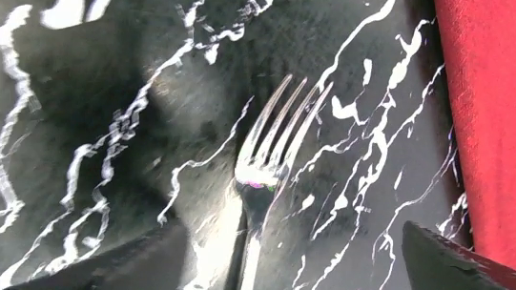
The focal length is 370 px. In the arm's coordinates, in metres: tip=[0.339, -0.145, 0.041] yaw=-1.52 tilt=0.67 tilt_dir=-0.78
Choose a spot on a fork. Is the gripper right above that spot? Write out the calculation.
Fork: at (264, 162)
Where the gripper would land: (264, 200)
Error right in the image ≈ 0.001 m
Error up in the image ≈ 0.019 m
Image right, in the arm's axes = (cos(yaw), sin(yaw)) = (cos(-1.52), sin(-1.52)) = (0.051, -0.999)
Image up, in the arm's axes = (-sin(yaw), cos(yaw)) = (0.999, 0.051)
Move = error right × image right + error up × image up = 0.001 × (0.051, -0.999) + 0.019 × (0.999, 0.051) = (0.019, 0.000) m
Goal = tip + move = (0.339, -0.145) + (0.019, 0.000) = (0.358, -0.145) m
Length of the move = √(0.019² + 0.000²) = 0.019 m
Lined up (within 0.02 m)? 0.019 < 0.02, so yes
